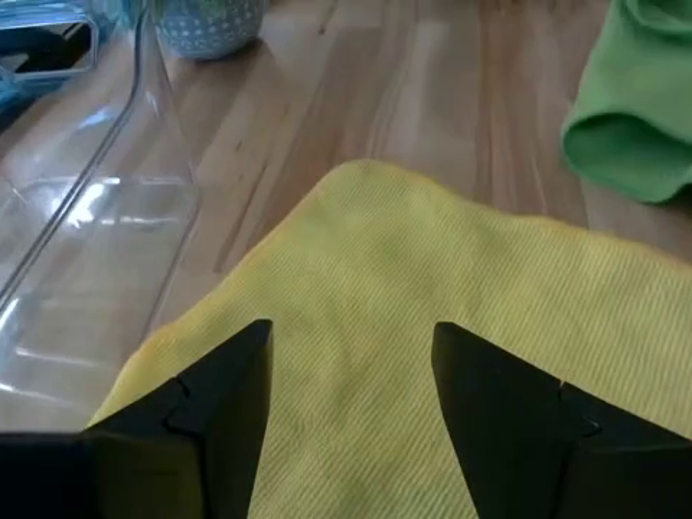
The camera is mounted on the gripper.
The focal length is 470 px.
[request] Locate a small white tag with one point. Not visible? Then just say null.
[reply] null
[request] Give me the depth of the spot at (477, 237). Use inches. Digits only.
[reply] 8.8
